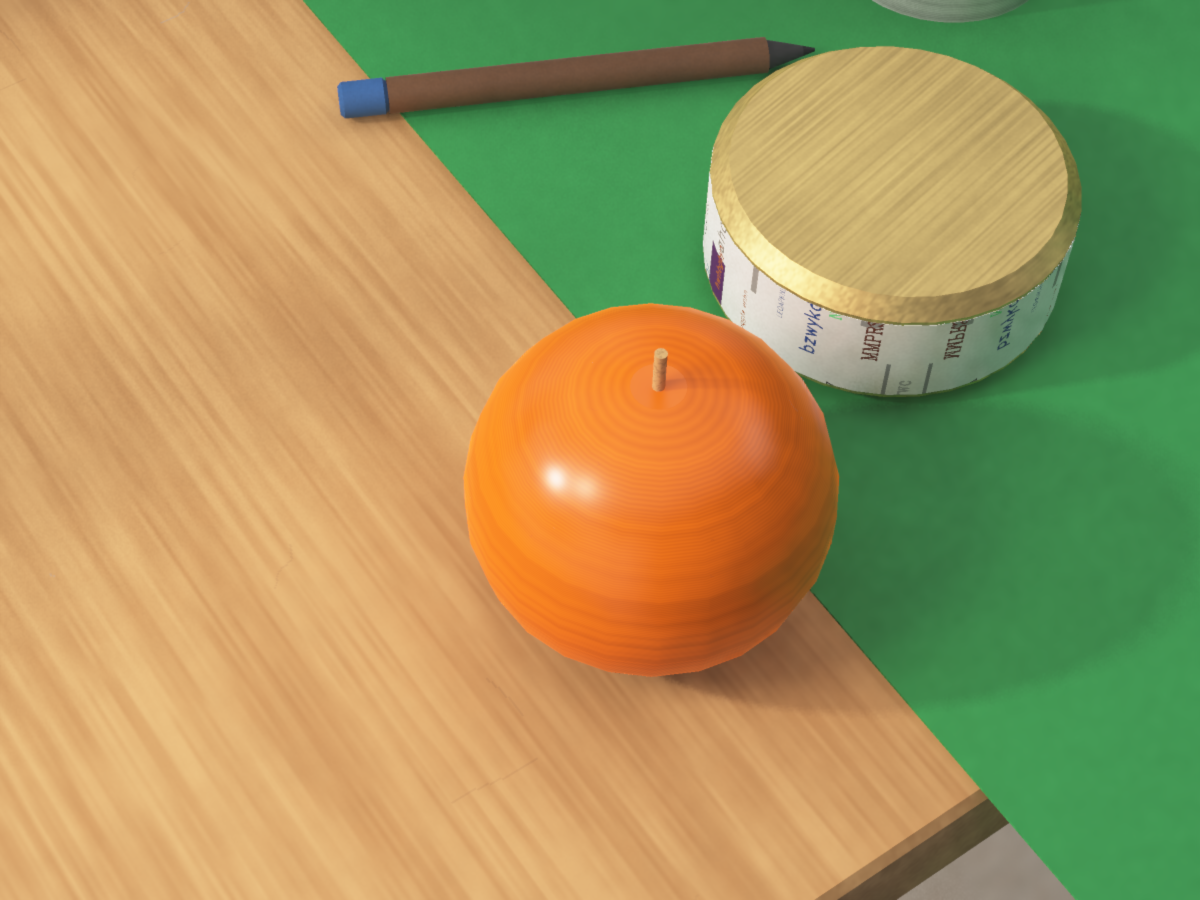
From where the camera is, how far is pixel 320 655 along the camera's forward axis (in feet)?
1.506

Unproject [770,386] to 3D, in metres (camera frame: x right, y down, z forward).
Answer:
(0.033, -0.012, 0.422)

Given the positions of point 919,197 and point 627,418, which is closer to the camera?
point 627,418

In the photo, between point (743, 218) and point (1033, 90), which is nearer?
point (743, 218)

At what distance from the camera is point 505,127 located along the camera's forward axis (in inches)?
21.56

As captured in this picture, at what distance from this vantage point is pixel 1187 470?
491 millimetres

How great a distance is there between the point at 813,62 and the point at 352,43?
0.125 meters

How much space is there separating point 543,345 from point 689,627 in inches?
2.51

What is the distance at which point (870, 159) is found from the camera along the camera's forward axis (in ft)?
1.628

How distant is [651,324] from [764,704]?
8.6 cm

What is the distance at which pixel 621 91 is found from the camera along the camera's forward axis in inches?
21.88

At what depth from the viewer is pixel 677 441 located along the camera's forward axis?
0.408 m

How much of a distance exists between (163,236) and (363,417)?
2.92 inches

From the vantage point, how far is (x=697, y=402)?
1.353 feet

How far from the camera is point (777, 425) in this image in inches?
16.41

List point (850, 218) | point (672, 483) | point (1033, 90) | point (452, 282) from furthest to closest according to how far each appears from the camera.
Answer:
1. point (1033, 90)
2. point (452, 282)
3. point (850, 218)
4. point (672, 483)

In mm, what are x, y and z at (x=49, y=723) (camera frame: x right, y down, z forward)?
(-113, 56, 448)
